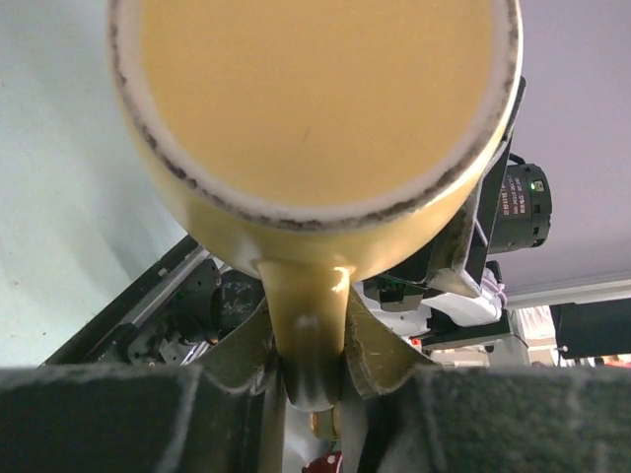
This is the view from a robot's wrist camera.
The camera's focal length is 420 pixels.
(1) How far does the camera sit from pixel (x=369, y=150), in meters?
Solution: Approx. 0.070 meters.
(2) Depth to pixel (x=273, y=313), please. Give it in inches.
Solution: Approx. 3.7 inches.
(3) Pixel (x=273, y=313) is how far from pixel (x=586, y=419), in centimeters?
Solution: Approx. 6.9 centimeters.
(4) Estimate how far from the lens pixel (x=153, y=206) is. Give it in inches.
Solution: Approx. 21.4 inches.
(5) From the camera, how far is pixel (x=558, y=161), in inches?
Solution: Approx. 25.1 inches.
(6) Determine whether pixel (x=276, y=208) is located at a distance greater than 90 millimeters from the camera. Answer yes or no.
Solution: No.
